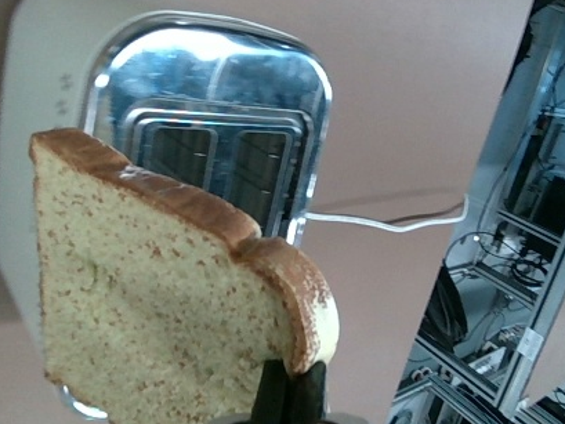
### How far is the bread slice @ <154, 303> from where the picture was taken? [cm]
18.2

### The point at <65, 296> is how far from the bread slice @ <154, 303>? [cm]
5.7

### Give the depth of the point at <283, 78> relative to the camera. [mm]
301

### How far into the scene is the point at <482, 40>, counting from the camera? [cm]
68.3

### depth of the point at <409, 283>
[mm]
821

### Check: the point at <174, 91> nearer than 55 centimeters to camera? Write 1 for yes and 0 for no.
1

